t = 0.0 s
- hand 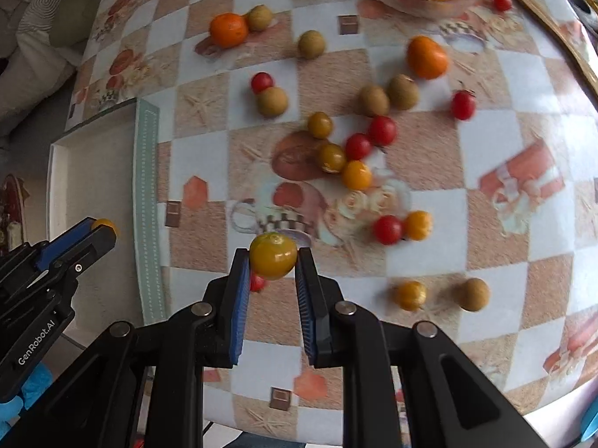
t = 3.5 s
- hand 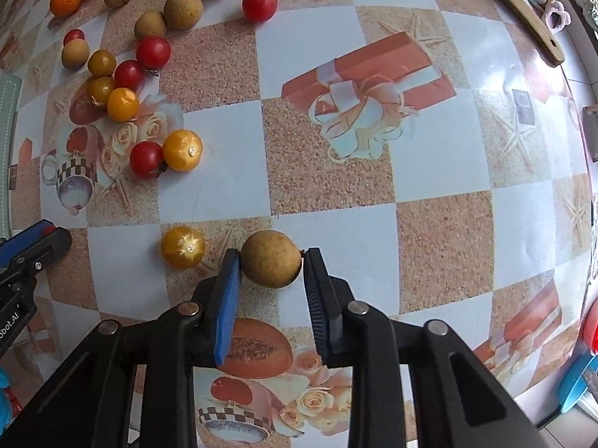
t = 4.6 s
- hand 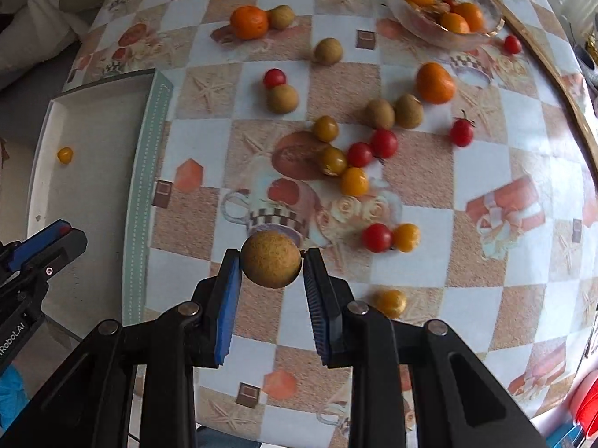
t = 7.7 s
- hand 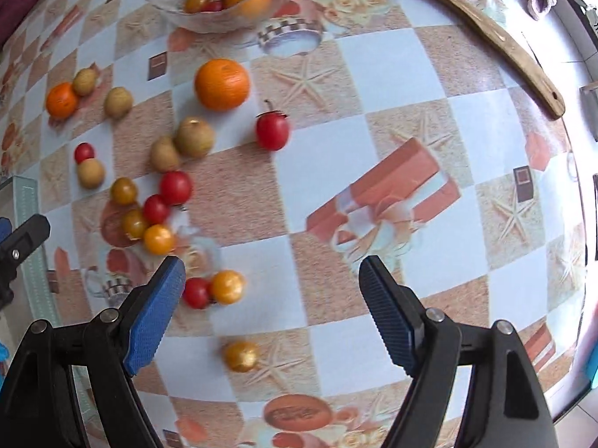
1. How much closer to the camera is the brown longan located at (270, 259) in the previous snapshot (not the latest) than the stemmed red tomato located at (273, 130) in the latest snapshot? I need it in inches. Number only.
2.1
